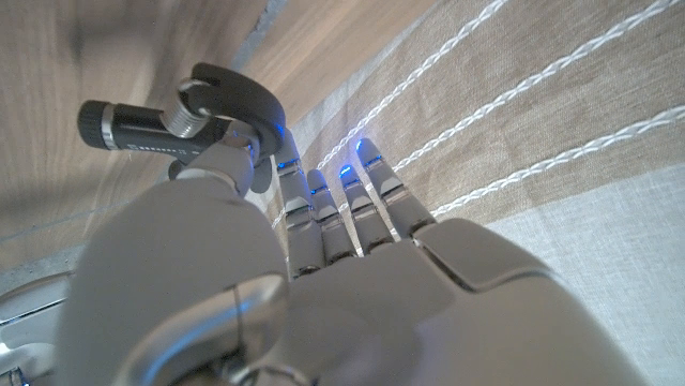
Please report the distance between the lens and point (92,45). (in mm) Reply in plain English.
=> In camera coordinates, point (92,45) has a depth of 166 mm.
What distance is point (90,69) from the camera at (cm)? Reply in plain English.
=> The depth of point (90,69) is 18.1 cm.
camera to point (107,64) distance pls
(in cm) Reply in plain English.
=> The camera is separated from point (107,64) by 18.6 cm.
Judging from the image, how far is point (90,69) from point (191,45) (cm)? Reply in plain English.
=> The distance from point (90,69) to point (191,45) is 7.4 cm.
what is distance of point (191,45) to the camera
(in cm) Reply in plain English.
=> In camera coordinates, point (191,45) has a depth of 21.5 cm.
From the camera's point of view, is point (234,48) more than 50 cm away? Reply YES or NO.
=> NO
